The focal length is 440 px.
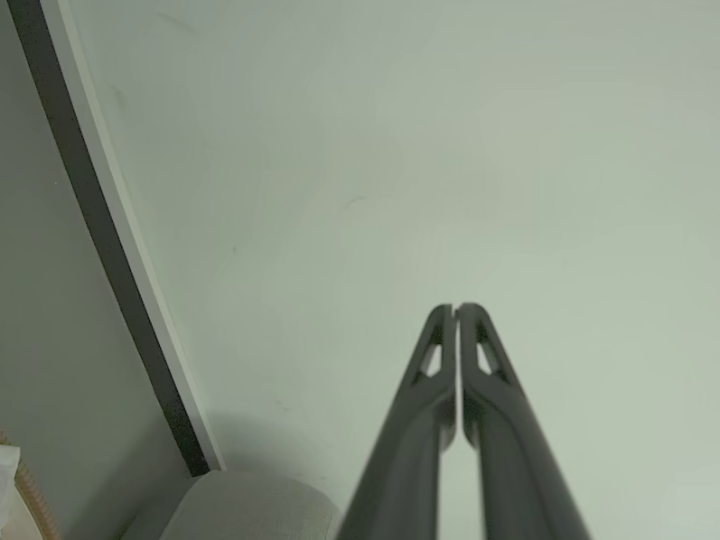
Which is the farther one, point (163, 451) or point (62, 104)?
point (163, 451)

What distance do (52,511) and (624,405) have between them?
833mm

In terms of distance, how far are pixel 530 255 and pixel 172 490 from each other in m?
0.668

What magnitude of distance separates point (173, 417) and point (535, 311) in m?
0.650

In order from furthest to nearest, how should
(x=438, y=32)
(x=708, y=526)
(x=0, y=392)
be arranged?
1. (x=708, y=526)
2. (x=0, y=392)
3. (x=438, y=32)

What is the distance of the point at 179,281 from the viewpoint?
0.700m

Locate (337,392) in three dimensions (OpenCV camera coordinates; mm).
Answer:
(-35, 205, 749)

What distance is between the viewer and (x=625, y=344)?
60.8 cm

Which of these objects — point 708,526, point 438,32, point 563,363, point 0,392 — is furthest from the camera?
point 708,526

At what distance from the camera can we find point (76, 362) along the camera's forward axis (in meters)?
0.660

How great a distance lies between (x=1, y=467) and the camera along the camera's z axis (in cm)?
39.5

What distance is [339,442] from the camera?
80.4cm

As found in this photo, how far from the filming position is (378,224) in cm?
59.8

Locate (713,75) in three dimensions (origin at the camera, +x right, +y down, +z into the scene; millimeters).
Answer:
(398, -225, 432)

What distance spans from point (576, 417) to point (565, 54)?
564 mm

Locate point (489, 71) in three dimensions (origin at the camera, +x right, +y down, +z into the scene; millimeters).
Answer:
(146, -227, 487)

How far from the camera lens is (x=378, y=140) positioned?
548mm

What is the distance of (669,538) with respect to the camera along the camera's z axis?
0.786m

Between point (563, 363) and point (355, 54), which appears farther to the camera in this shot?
point (563, 363)

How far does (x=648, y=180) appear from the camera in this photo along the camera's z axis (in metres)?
0.498

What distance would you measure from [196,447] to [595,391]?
0.718m

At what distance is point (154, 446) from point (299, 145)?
0.579m

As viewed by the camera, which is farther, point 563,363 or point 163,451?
point 163,451
